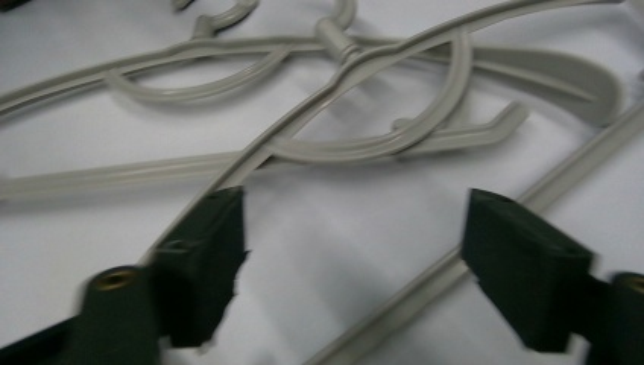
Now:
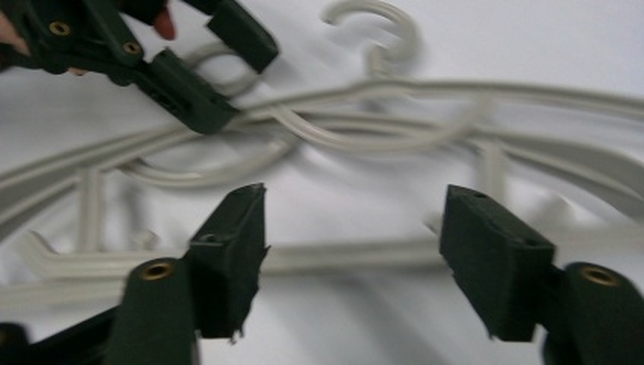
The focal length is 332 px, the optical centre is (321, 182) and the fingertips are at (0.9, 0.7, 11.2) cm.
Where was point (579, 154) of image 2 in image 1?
[538, 61]
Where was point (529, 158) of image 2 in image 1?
[490, 70]
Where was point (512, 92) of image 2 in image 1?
[485, 18]
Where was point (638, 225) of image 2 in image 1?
[595, 131]
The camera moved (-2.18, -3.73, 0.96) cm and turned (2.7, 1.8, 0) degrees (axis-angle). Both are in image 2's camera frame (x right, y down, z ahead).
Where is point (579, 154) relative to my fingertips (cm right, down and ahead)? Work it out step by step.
Match in image 1: (538, 61)
Lens distortion: small
Corrected for the turn = (538, 61) rotated by (-2.7, -1.8, 0) degrees = (520, 81)
Shift in y = 81 - 154 = -73 px
Pixels from centre = 81 - 182 = -101 px
Depth = (focal length · move down - pixels from centre · move ahead) / shift = (332 · (-3.73) - (-101) · 0.96) / (-73) = (-1238.36 - (-96.96)) / (-73) = -1141.4 / (-73) = 15.6 cm
Right of the camera ≈ 12.3 cm
Down from the camera ≈ -1.3 cm
Offset = (right, down, depth) - fingertips = (12.3, -1.3, 15.6) - (0.9, 0.7, 11.2) = (11.4, -2.0, 4.4) cm
Between the fingers? no
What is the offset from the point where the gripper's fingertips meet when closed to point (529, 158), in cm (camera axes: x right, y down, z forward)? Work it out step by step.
Match in image 1: (490, 70)
Lens distortion: small
Corrected for the turn = (490, 70) rotated by (-2.7, -1.8, 0) degrees = (475, 89)
Shift in y = 89 - 158 = -69 px
Pixels from centre = 89 - 182 = -93 px
Depth = (focal length · move down - pixels from centre · move ahead) / shift = (332 · (-3.73) - (-93) · 0.96) / (-69) = (-1238.36 - (-89.28)) / (-69) = -1149.08 / (-69) = 16.7 cm
Right of the camera = (x - centre x) · depth / focal length = (529 - 321) · 16.7 / 332 = 10.5 cm
Down from the camera = (y - centre y) · depth / focal length = (158 - 182) · 16.7 / 332 = -1.2 cm
Offset = (right, down, depth) - fingertips = (10.5, -1.2, 16.7) - (0.9, 0.7, 11.2) = (9.6, -1.9, 5.5) cm
Between the fingers? no
